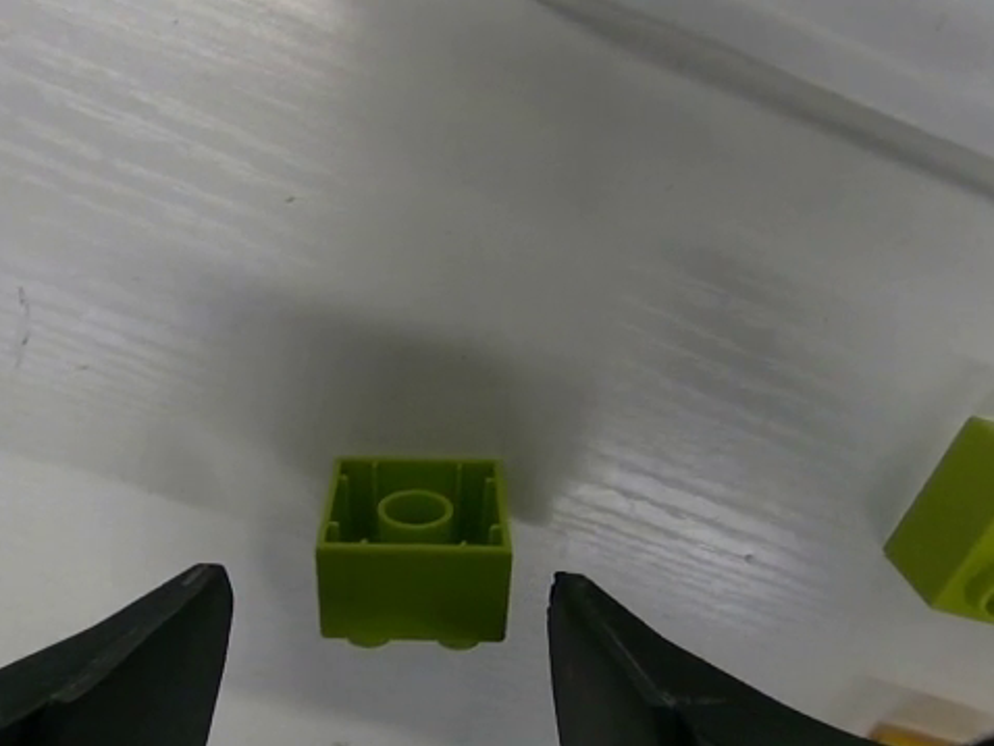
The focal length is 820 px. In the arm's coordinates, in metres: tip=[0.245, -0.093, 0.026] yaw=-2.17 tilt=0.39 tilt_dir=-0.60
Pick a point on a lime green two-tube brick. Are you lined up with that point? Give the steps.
Lime green two-tube brick: at (982, 541)
Spot straight below the gripper: (378, 587)
Error right in the picture ~ 0.105 m
Error up in the picture ~ 0.013 m
Picture right, in the arm's axes = (cos(yaw), sin(yaw)) = (cos(-2.17), sin(-2.17)) = (-0.564, -0.826)
Picture up, in the arm's axes = (-sin(yaw), cos(yaw)) = (0.826, -0.564)
Move = error right * picture right + error up * picture up = 0.105 * (-0.564, -0.826) + 0.013 * (0.826, -0.564) = (-0.048, -0.094) m
Goal = tip + move = (0.245, -0.093) + (-0.048, -0.094) = (0.197, -0.187) m
Length of the move = sqrt((-0.048)**2 + (-0.094)**2) = 0.106 m
Lined up (within 0.02 m)? 0.106 >= 0.02, so no
